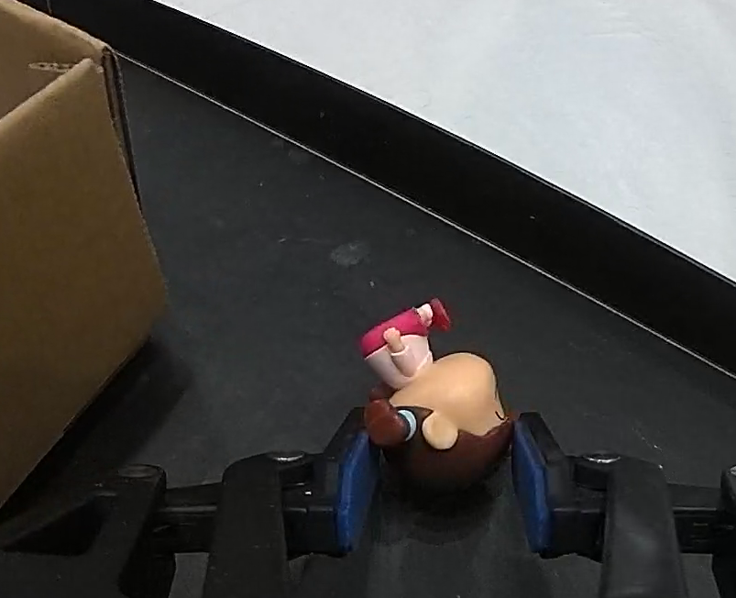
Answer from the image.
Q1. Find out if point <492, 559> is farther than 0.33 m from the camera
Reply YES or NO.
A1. NO

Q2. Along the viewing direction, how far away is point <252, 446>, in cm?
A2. About 17.3 cm.

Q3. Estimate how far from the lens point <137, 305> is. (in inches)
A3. Point <137, 305> sits about 6.0 in away.

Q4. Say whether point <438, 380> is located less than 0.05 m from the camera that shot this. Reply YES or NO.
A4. NO

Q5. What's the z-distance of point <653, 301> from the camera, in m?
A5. It's roughly 0.196 m from the lens.

